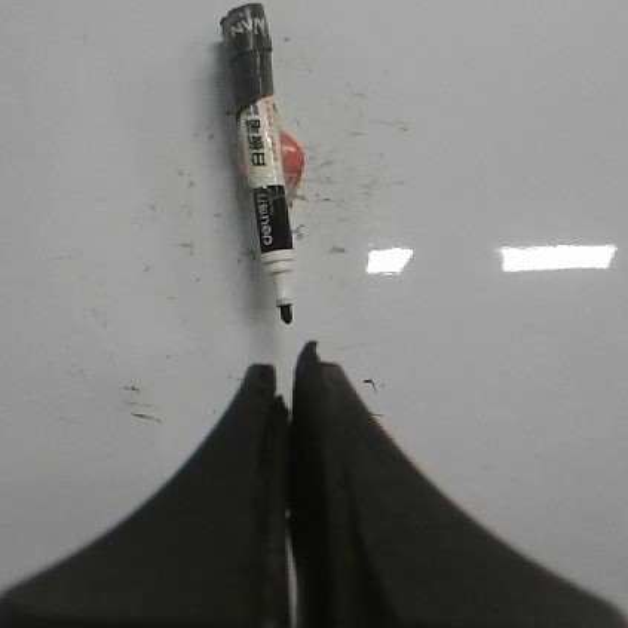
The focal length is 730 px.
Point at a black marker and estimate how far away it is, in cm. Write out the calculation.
Location: (245, 23)
Edges: (242, 6), (287, 322)
Apparent span = sqrt((287 - 242)**2 + (322 - 6)**2) = 319 px
Real span ~ 13.8 cm
Distance from the camera = focal length * real span / apparent span = 730 * 13.8 / 319 = 31.6 cm
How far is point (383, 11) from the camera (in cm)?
35.0
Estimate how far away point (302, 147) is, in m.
0.340
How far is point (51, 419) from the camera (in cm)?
32.7
